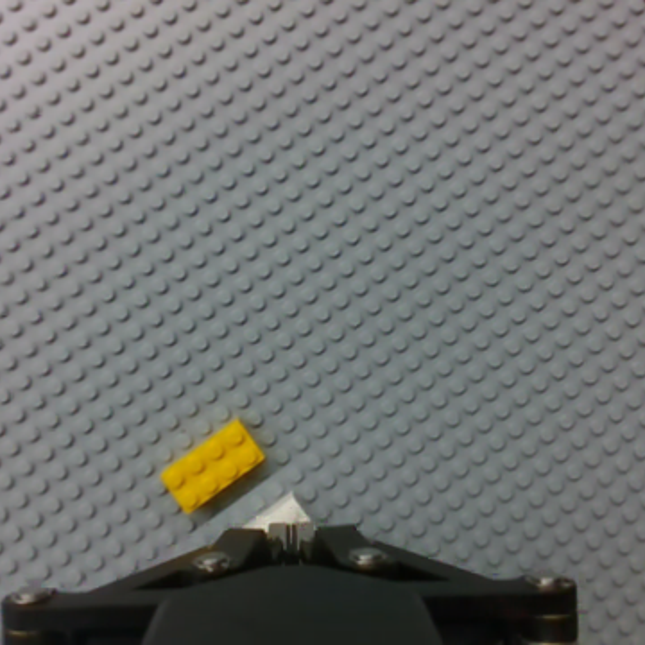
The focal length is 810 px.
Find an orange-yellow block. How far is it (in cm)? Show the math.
Position in the image: (230, 454)
Edge pixels: (172, 495), (251, 439)
Apparent size = √((251 - 172)² + (495 - 439)²) = 97 px
Physical size ≈ 3.2 cm
Distance from the camera = focal length × physical size / apparent size = 810 × 3.2 / 97 = 26.7 cm
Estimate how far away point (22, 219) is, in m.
0.27
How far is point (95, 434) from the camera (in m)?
0.28
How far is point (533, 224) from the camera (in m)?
0.28
